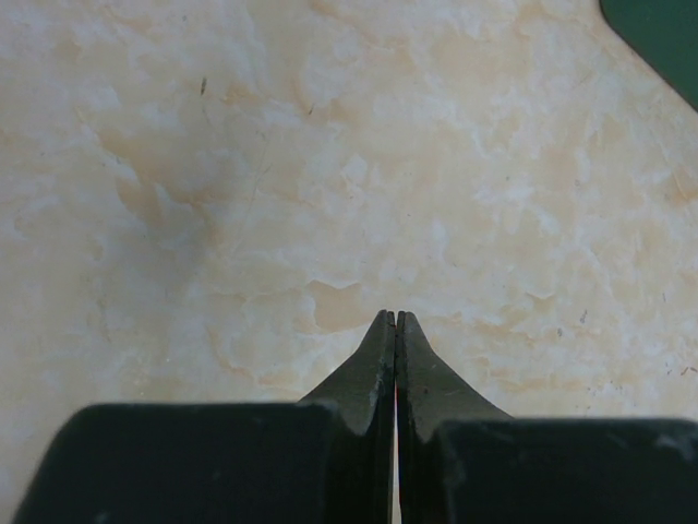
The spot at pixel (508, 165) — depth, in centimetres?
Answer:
30.9 centimetres
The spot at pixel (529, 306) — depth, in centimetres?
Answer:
31.3 centimetres
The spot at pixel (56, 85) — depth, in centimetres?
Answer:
22.6 centimetres
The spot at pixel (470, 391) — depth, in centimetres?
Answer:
8.8 centimetres
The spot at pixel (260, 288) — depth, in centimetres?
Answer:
25.4 centimetres
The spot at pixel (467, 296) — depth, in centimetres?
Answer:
29.7 centimetres
